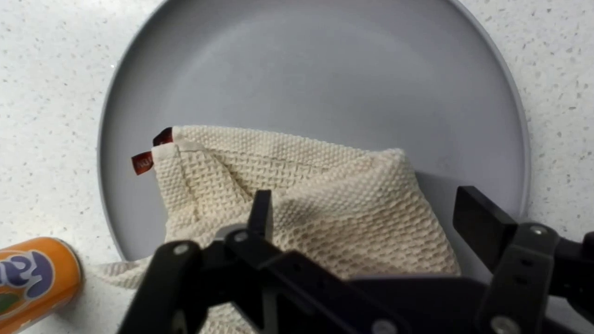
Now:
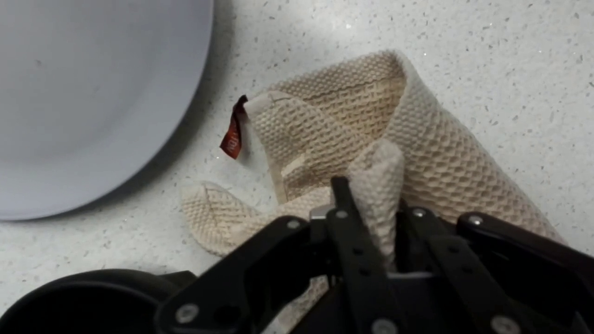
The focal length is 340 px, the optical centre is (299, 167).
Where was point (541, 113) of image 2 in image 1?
out of view
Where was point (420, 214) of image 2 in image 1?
on the gripper
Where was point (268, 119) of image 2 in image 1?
moved
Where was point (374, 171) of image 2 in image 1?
moved
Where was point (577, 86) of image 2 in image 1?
out of view
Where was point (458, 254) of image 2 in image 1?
on the gripper
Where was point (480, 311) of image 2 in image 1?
on the gripper
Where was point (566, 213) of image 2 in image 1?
out of view
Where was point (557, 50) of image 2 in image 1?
out of view
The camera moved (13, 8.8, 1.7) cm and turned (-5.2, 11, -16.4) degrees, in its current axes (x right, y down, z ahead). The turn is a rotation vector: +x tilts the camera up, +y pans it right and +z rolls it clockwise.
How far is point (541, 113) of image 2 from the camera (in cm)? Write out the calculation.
Match in image 1: out of view, so can't triangulate
Depth ≈ 21.0 cm
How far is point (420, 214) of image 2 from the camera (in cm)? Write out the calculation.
Match in image 1: it moves with the camera, so can't triangulate
Depth ≈ 12.9 cm
